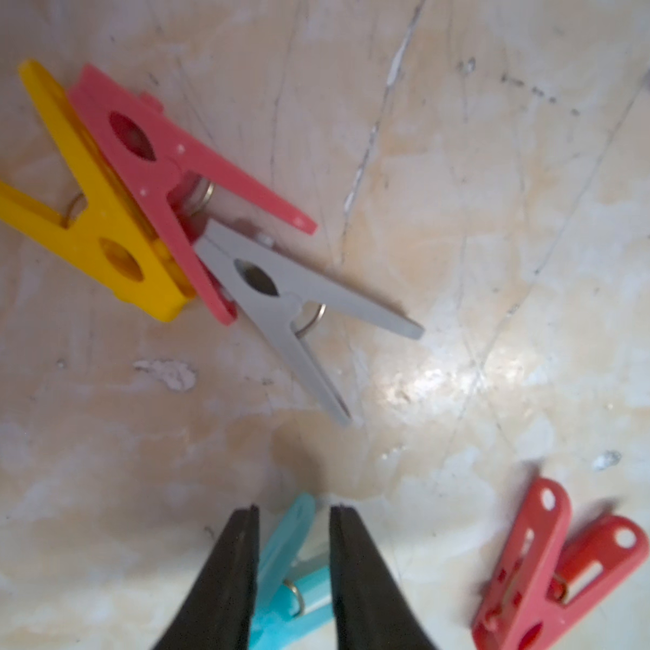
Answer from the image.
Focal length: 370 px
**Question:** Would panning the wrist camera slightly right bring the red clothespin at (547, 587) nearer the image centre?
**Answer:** Yes

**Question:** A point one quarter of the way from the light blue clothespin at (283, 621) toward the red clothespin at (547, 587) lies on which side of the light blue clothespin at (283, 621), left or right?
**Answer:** Right

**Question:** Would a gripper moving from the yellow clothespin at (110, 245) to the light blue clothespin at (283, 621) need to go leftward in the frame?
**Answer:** No

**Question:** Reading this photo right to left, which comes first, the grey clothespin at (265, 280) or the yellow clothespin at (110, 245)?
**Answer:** The grey clothespin

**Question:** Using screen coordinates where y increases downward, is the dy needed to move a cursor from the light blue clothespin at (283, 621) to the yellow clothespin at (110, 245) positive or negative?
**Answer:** Negative

